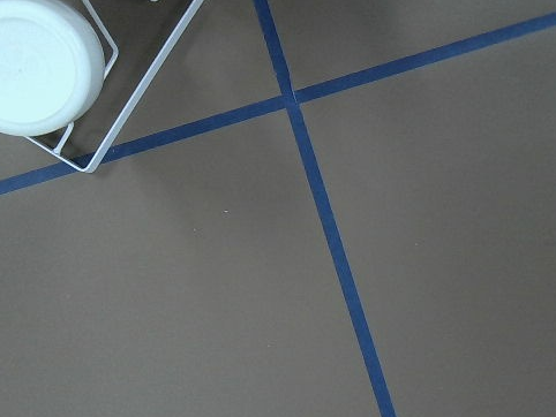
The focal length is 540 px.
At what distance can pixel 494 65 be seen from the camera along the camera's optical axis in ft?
1.272

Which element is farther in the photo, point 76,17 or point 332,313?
point 332,313

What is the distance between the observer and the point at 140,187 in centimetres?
37.9

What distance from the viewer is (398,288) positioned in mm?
383

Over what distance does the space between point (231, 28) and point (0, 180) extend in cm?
19.8

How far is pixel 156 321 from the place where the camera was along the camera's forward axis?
378 millimetres

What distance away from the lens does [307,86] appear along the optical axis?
0.384 m

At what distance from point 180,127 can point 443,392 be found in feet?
0.867

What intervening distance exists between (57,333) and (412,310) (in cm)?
25.2

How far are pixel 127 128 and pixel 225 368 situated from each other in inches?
7.25

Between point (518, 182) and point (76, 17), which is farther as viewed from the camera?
point (518, 182)

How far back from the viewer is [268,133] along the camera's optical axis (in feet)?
1.255

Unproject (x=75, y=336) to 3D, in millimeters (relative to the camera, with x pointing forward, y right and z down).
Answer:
(376, -143, 91)

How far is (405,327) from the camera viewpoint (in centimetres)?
38.3

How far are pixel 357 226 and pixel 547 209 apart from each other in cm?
13.5

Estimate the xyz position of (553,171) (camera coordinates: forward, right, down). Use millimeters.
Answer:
(388, 195, -27)

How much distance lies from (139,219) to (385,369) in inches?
8.04

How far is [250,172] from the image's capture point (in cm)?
38.2

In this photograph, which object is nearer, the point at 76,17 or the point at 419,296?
the point at 76,17

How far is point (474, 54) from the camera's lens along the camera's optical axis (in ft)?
1.272

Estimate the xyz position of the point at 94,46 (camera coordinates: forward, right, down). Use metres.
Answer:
(0.243, -0.085, -0.075)
